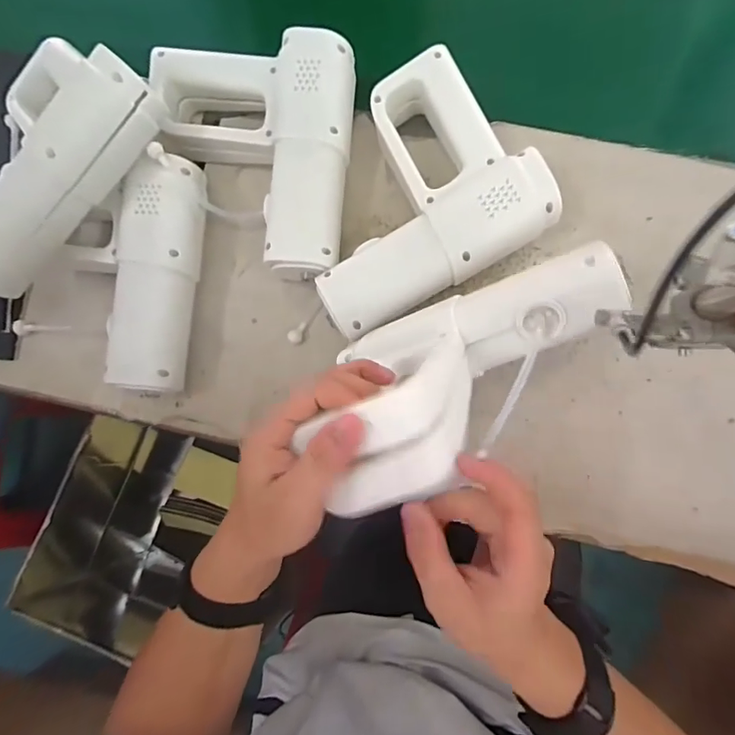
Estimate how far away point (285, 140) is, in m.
0.41
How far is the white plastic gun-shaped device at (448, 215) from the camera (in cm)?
42.3
